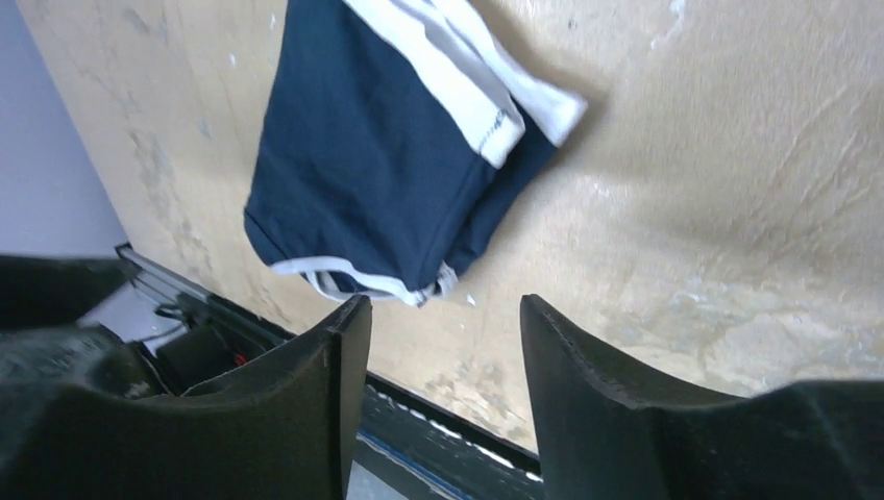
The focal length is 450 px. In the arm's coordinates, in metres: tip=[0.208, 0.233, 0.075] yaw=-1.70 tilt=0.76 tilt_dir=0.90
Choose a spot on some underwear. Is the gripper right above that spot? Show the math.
Underwear: pixel (415, 129)
Where the gripper would land: (545, 231)
Error right in the image ≈ -0.062 m
Error up in the image ≈ 0.036 m
Image right, in the arm's axes = (cos(yaw), sin(yaw)) = (cos(-1.70), sin(-1.70)) = (-0.129, -0.992)
Image up, in the arm's axes = (-sin(yaw), cos(yaw)) = (0.992, -0.129)
Move = error right × image right + error up × image up = -0.062 × (-0.129, -0.992) + 0.036 × (0.992, -0.129) = (0.044, 0.057) m
New position = tip + move = (0.208, 0.233) + (0.044, 0.057) = (0.252, 0.290) m
Distance to move = √(0.044² + 0.057²) = 0.072 m
Lined up (within 0.02 m)? 0.072 ≥ 0.02, so no
